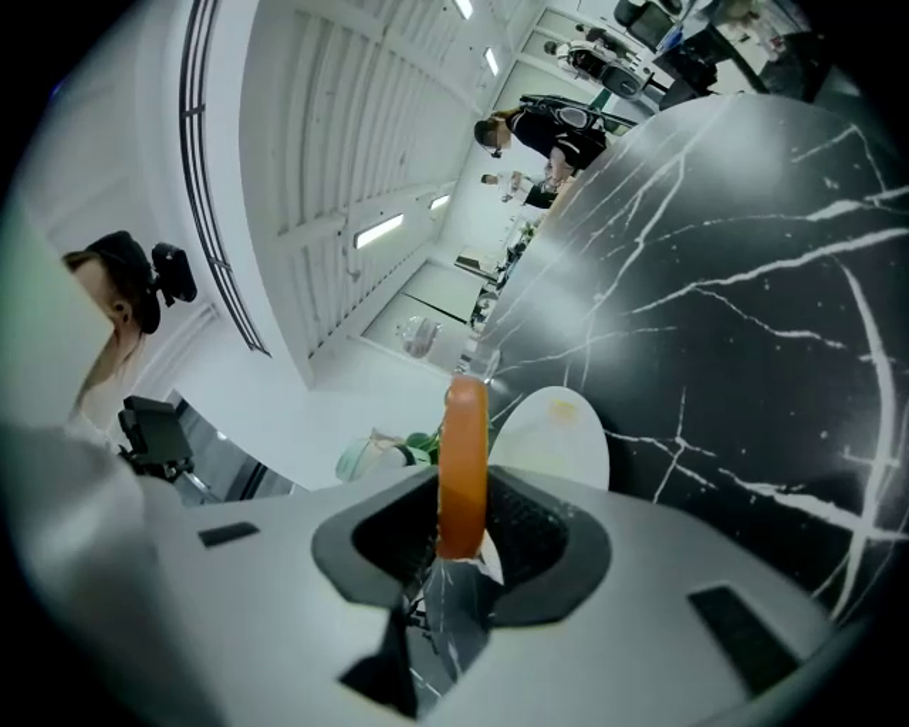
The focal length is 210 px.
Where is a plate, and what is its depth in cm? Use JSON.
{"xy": [553, 440], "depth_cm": 14.9}
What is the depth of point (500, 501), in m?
0.08
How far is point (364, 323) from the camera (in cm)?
355.0
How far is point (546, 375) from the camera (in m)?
0.21
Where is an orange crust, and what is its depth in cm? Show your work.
Position in the image: (465, 462)
Opposite edges: (437, 466), (487, 467)
Size in the image = √((487 − 437)² + (467 − 466)²) = 50 px
Actual size ≈ 2.3 cm
Depth = focal length × actual size / size in the image = 210 × 2.3 / 50 = 9.7 cm
